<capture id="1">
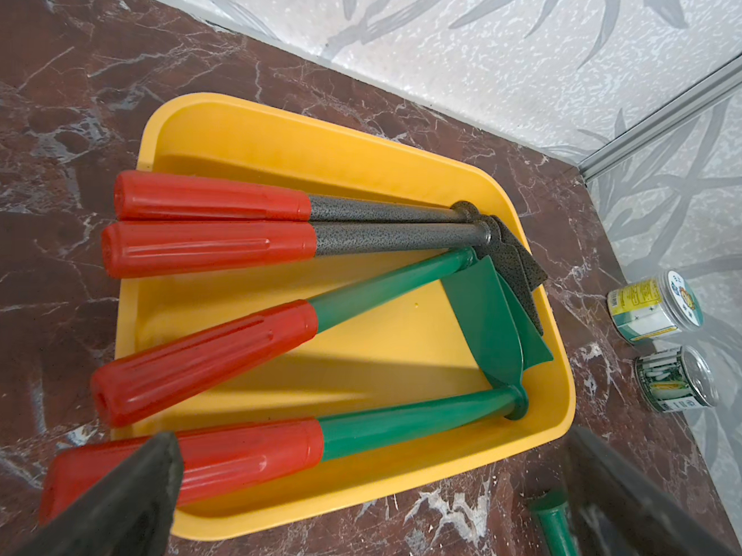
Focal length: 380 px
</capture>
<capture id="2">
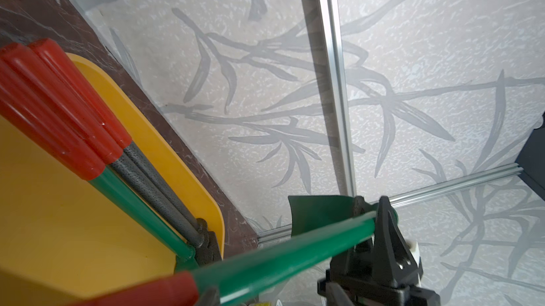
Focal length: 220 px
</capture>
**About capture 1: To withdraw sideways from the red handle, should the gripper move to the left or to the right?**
Right.

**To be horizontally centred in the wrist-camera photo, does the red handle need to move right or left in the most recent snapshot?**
Right.

